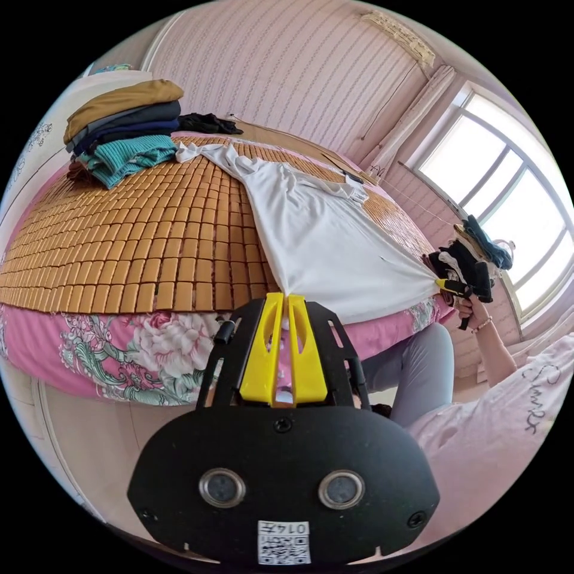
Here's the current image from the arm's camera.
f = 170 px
Which has the larger distance to the camera, pixel (285, 159) or pixel (202, 192)?
(a) pixel (202, 192)
(b) pixel (285, 159)
Answer: b
Depth reading at pixel (171, 381)?
(a) 16.1 cm
(b) 32.7 cm
(c) 7.9 cm
Answer: a
Compare pixel (427, 361) with pixel (154, 209): which one is closer to the camera?
(a) pixel (154, 209)
(b) pixel (427, 361)
Answer: a
Tell me the distance between the camera and pixel (216, 172).
(a) 24.8 cm
(b) 39.2 cm
(c) 15.7 cm
(d) 9.9 cm
Answer: b
Find the depth of pixel (201, 179).
(a) 35.5 cm
(b) 24.6 cm
(c) 17.1 cm
(d) 51.3 cm
Answer: a
How far does pixel (216, 172) sit from pixel (202, 192)?
(a) 13.9 cm
(b) 20.0 cm
Answer: a
what's the real distance pixel (201, 179) to pixel (154, 209)
(a) 17.9 cm
(b) 45.5 cm
(c) 28.5 cm
Answer: a
